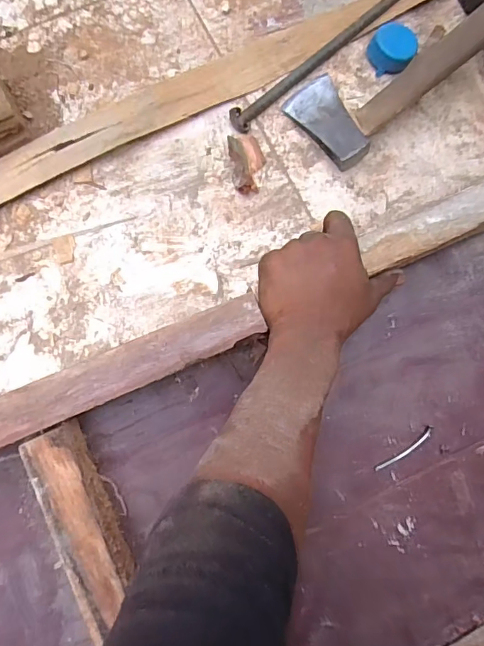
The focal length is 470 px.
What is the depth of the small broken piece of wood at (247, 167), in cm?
54.3
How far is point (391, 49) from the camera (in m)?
0.562
